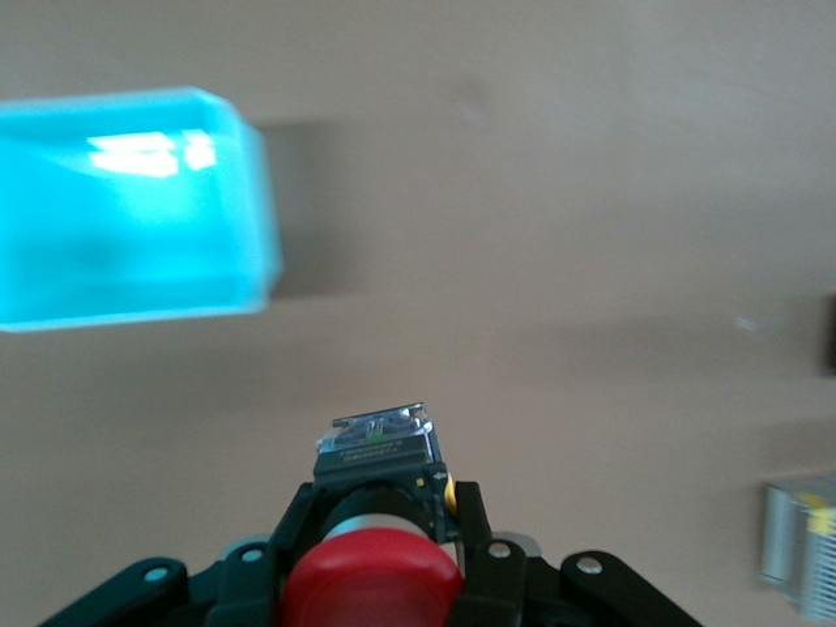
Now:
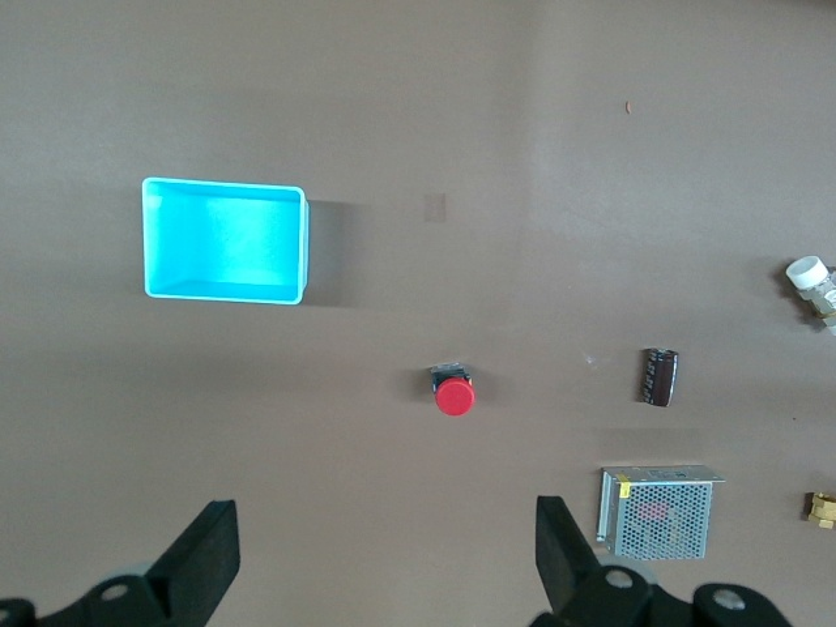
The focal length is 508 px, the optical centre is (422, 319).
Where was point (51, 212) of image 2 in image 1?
out of view
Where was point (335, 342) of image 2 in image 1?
[333, 349]
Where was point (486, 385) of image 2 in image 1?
[579, 384]
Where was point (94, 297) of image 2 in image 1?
out of view
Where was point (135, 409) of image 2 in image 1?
[56, 483]
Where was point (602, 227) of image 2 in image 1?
[762, 96]
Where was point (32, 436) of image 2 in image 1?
out of view
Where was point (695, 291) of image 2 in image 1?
out of view
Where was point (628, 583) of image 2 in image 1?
on the gripper
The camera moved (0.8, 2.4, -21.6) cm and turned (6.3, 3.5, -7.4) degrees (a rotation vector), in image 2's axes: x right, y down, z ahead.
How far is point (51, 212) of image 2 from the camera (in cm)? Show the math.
Same point in image 1: out of view, so can't triangulate
Depth ≈ 51.6 cm
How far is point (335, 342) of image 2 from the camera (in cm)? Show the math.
Same point in image 1: (333, 349)
Lens distortion: small
Corrected for the turn = (333, 349) rotated by (-6.3, -3.5, 7.4) degrees = (293, 392)
Parallax in y = 392 - 342 = 50 px
Pixels from centre = 392 - 319 = 73 px
Depth = (focal length × move down - pixels from centre × move ahead) / parallax = (508 × 2.4 - 73 × (-21.6)) / 50 = (1219.2 - (-1576.8)) / 50 = 2796 / 50 = 55.9 cm
